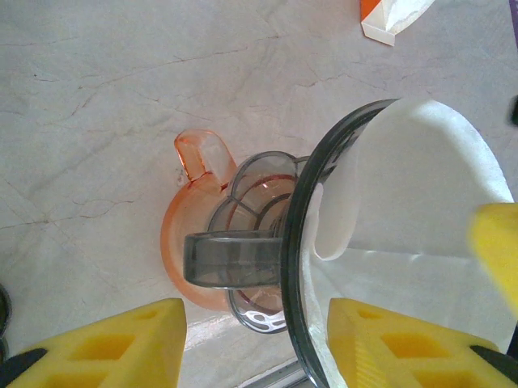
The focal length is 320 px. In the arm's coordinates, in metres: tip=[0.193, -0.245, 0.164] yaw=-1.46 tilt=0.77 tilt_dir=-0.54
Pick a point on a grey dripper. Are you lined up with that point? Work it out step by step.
Grey dripper: at (295, 243)
Going straight down, the gripper lands at: (148, 270)
Gap right in the picture ≈ 0.007 m
Gap up in the picture ≈ 0.020 m
Picture right, in the arm's axes = (cos(yaw), sin(yaw)) = (cos(-1.46), sin(-1.46)) = (0.111, -0.994)
Picture up, in the arm's axes = (-sin(yaw), cos(yaw)) = (0.994, 0.111)
Move = gap right × picture right + gap up × picture up = 0.007 × (0.111, -0.994) + 0.020 × (0.994, 0.111) = (0.021, -0.005) m
New position = tip + move = (0.193, -0.245) + (0.021, -0.005) = (0.214, -0.250) m
Distance to move = √(0.021² + (-0.005)²) = 0.022 m
Lined up (within 0.02 m)? 0.022 ≥ 0.02, so no
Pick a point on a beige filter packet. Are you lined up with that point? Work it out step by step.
Beige filter packet: at (388, 16)
Going straight down, the gripper lands at: (148, 270)
Gap right in the picture ≈ 0.232 m
Gap up in the picture ≈ 0.255 m
Picture right, in the arm's axes = (cos(yaw), sin(yaw)) = (cos(-1.46), sin(-1.46)) = (0.111, -0.994)
Picture up, in the arm's axes = (-sin(yaw), cos(yaw)) = (0.994, 0.111)
Move = gap right × picture right + gap up × picture up = 0.232 × (0.111, -0.994) + 0.255 × (0.994, 0.111) = (0.279, -0.202) m
New position = tip + move = (0.193, -0.245) + (0.279, -0.202) = (0.472, -0.447) m
Distance to move = √(0.279² + (-0.202)²) = 0.344 m
Lined up (within 0.02 m)? 0.344 ≥ 0.02, so no
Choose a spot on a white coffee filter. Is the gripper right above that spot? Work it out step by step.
White coffee filter: at (421, 186)
Going straight down, the gripper lands at: (148, 270)
Gap right in the picture ≈ 0.070 m
Gap up in the picture ≈ 0.042 m
Picture right, in the arm's axes = (cos(yaw), sin(yaw)) = (cos(-1.46), sin(-1.46)) = (0.111, -0.994)
Picture up, in the arm's axes = (-sin(yaw), cos(yaw)) = (0.994, 0.111)
Move = gap right × picture right + gap up × picture up = 0.070 × (0.111, -0.994) + 0.042 × (0.994, 0.111) = (0.050, -0.065) m
New position = tip + move = (0.193, -0.245) + (0.050, -0.065) = (0.243, -0.310) m
Distance to move = √(0.050² + (-0.065)²) = 0.082 m
Lined up (within 0.02 m)? 0.082 ≥ 0.02, so no
